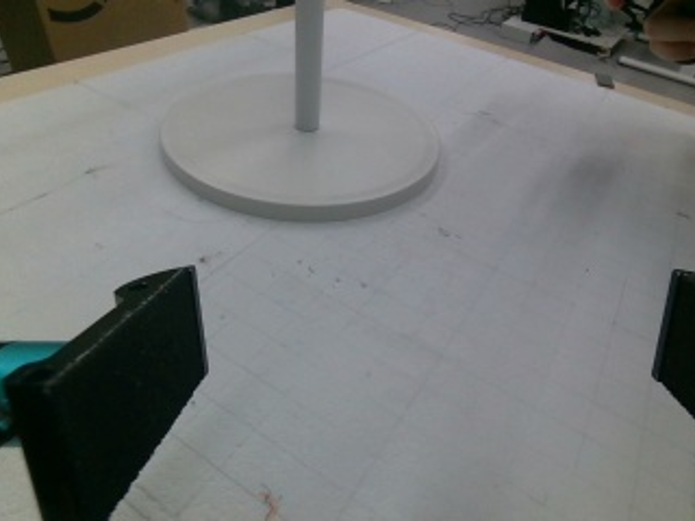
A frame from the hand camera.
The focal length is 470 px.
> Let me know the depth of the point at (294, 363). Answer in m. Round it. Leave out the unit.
0.22
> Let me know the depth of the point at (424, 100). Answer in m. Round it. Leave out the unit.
0.47
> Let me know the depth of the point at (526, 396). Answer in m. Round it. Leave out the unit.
0.21
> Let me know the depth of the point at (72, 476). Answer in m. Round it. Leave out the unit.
0.06
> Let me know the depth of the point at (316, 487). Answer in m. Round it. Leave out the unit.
0.18
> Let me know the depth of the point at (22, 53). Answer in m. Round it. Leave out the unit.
1.22
